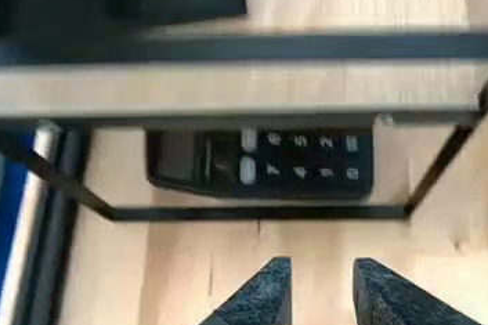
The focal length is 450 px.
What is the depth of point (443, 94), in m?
0.160
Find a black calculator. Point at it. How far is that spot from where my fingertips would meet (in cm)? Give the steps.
Where the fingertips would meet: at (327, 279), depth ≈ 11.0 cm
Black calculator: at (304, 166), depth ≈ 28.7 cm
Forward = object depth − fingertip depth = 28.7 − 11.0 = 17.7 cm
Right of the fingertips ≈ 0.2 cm
Down from the fingertips ≈ -4.1 cm
Straight-line distance = √(forward² + right² + down²) = √(17.7² + 0.2² + (-4.1)²) = 18.2 cm
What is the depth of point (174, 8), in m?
0.170
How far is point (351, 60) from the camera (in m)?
0.131
